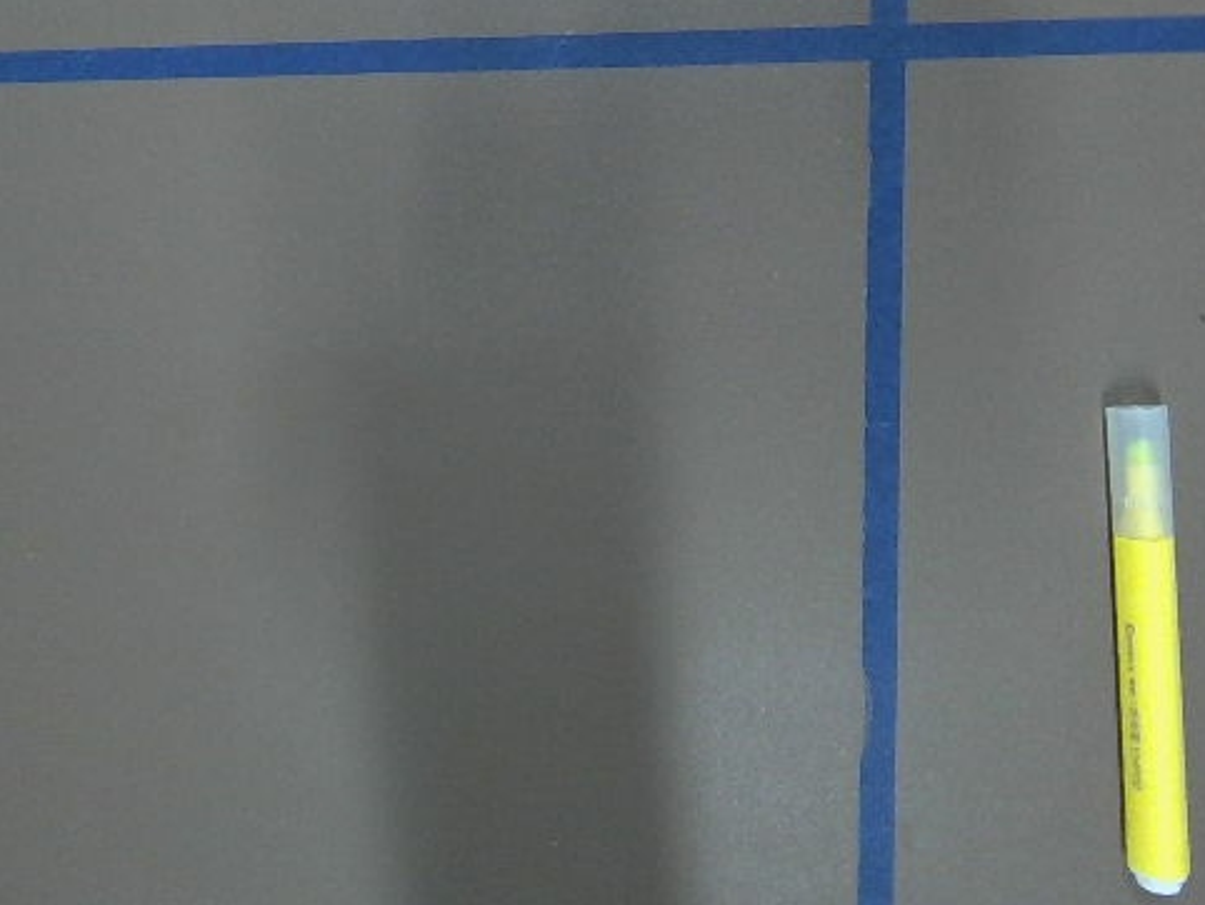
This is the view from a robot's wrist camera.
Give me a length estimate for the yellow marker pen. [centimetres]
13.7 cm.
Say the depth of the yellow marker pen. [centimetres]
32.2 cm.
